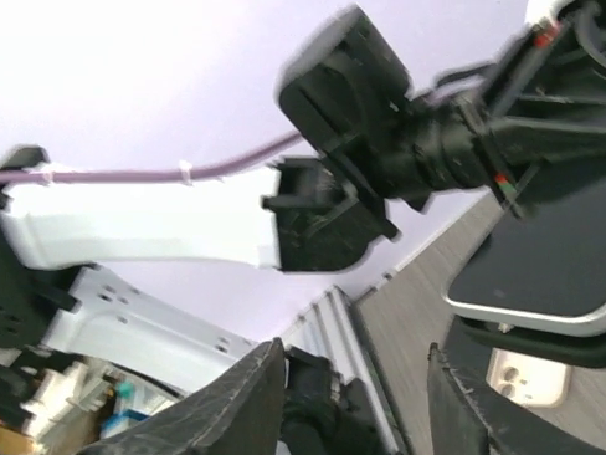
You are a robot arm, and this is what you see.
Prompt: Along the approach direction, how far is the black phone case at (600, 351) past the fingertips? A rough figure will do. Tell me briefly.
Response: About 10 mm along the axis.

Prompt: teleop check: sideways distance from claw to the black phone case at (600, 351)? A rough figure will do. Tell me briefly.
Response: 76 mm to the right, approximately.

